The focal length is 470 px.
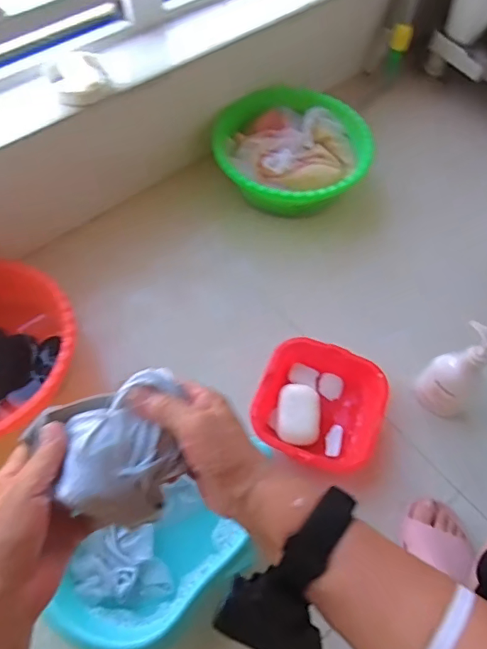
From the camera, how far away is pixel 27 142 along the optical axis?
881mm

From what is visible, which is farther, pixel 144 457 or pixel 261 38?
pixel 261 38

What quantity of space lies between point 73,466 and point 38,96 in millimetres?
682

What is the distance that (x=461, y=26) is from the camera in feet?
3.564

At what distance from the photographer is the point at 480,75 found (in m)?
1.113

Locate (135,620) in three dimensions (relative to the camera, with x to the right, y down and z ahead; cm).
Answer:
(-13.3, 36.4, 58.5)

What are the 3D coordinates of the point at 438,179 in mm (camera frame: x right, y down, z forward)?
(437, -326, 1066)

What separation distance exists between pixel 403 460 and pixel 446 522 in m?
0.112

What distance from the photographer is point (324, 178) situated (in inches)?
35.11

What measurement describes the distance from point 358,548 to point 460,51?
3.982 ft

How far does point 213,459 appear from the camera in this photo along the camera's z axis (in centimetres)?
32.4

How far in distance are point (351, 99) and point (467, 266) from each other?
56.4 centimetres

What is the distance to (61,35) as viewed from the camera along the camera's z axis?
0.835 metres

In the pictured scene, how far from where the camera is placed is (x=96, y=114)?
89.2cm

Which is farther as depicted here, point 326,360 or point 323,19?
point 323,19

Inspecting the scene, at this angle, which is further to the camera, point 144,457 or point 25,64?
point 25,64

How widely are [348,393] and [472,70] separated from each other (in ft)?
2.857

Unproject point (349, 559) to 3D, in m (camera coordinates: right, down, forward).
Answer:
(0.066, 0.146, 0.294)

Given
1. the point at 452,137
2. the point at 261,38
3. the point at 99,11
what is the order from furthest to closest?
1. the point at 452,137
2. the point at 261,38
3. the point at 99,11

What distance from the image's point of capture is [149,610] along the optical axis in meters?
0.593

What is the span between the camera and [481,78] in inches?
43.92

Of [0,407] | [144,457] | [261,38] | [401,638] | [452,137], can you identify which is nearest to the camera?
[401,638]

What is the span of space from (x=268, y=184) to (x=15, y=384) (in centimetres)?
56.4
